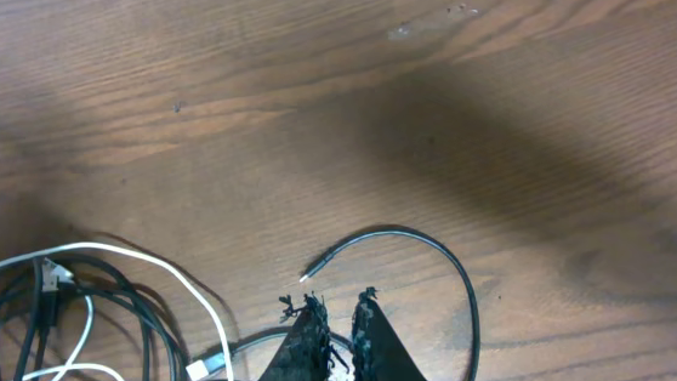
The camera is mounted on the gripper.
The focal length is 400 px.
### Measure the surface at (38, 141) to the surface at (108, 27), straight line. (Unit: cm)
12.7 centimeters

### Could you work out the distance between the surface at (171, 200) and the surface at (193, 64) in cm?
12.8 centimeters

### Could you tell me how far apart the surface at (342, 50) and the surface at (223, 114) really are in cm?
12.0 centimeters

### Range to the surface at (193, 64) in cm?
35.9 centimeters

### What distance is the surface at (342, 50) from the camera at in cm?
35.2 centimeters

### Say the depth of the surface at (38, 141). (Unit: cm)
35.1 centimeters

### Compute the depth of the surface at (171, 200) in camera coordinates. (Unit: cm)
32.8 centimeters

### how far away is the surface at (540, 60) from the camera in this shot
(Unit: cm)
33.7 centimeters

